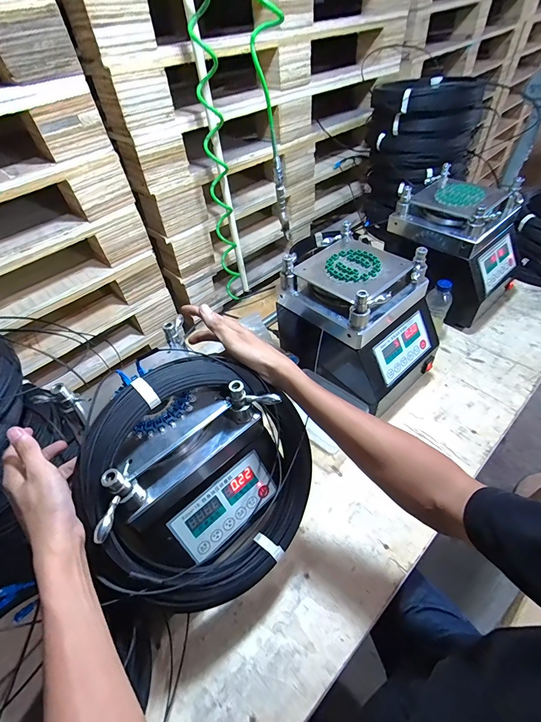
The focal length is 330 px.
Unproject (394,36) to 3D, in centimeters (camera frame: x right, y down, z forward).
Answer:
(39.9, -104.4, 107.2)

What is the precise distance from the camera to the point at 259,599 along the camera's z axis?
524 mm

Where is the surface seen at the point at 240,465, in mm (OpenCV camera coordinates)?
(-44, 153, 491)

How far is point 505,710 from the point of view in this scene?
24.5cm

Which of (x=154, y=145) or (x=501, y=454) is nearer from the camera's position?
(x=154, y=145)

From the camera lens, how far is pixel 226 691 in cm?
45.8

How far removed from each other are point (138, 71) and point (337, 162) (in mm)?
724

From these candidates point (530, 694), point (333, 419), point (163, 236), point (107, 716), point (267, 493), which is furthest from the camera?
point (163, 236)

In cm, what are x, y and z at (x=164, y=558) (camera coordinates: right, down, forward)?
(-13.9, 25.8, 43.5)

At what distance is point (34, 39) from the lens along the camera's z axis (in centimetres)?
56.1

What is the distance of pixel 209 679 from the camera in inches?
18.38

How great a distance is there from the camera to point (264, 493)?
0.51 meters

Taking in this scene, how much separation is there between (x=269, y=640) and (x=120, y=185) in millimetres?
919

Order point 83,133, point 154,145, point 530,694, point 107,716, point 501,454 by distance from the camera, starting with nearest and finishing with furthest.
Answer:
point 530,694
point 107,716
point 83,133
point 154,145
point 501,454

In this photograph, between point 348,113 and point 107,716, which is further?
point 348,113

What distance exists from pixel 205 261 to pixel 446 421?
0.77 meters

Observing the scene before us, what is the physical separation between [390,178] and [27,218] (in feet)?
3.49

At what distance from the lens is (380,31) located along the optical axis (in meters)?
1.04

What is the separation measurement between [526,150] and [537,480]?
1548 mm

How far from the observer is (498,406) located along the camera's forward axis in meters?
0.73

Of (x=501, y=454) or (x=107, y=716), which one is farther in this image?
(x=501, y=454)

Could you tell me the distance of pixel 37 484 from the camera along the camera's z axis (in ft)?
1.13

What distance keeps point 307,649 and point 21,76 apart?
1030 mm
